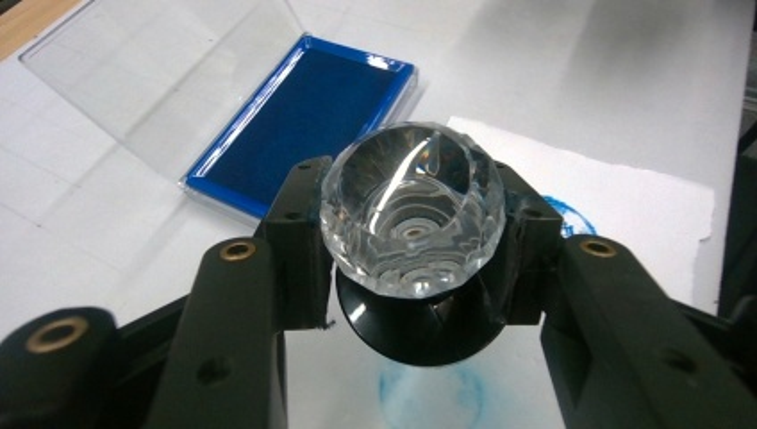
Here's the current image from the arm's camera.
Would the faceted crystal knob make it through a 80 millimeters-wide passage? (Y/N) Y
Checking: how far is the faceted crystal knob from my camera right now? 96 millimeters
